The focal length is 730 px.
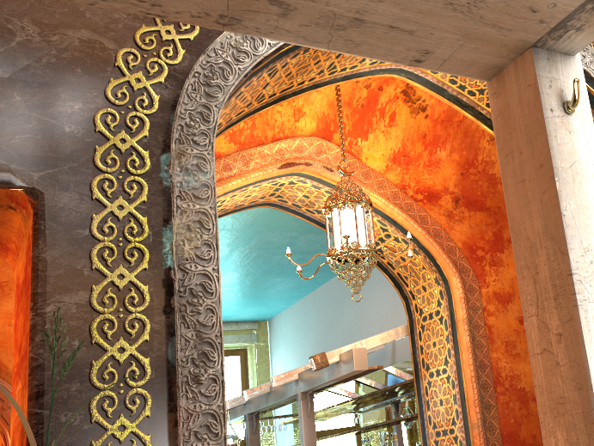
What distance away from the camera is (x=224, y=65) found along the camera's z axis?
4208 mm

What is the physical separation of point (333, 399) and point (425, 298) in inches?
165

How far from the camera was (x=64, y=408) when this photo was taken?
3.47 meters

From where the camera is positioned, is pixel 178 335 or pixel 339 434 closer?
pixel 178 335

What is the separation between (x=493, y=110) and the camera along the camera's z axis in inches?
94.0

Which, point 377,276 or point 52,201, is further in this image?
point 377,276

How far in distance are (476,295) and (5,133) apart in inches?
226

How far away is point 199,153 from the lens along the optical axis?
13.0ft

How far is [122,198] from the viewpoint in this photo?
387 centimetres

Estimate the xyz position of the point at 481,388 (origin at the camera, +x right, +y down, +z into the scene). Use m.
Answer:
(2.04, 1.85, 7.90)

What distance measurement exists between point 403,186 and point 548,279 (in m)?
6.40

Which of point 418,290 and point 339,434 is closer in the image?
point 418,290

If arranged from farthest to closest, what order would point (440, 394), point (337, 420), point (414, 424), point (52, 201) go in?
1. point (337, 420)
2. point (414, 424)
3. point (440, 394)
4. point (52, 201)

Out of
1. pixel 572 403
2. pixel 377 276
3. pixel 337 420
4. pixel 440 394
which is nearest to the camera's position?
pixel 572 403

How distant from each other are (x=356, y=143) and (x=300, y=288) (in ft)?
18.1

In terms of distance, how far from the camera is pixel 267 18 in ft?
6.75

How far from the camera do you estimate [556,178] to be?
81.9 inches

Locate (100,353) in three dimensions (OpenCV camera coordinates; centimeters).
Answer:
(-83, 59, 359)

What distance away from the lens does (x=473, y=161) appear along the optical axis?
8.75 m

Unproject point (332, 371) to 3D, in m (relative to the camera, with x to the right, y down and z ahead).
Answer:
(0.45, 1.79, 8.98)

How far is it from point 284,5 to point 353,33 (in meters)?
0.23

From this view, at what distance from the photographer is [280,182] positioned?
828cm

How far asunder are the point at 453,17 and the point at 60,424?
7.98ft
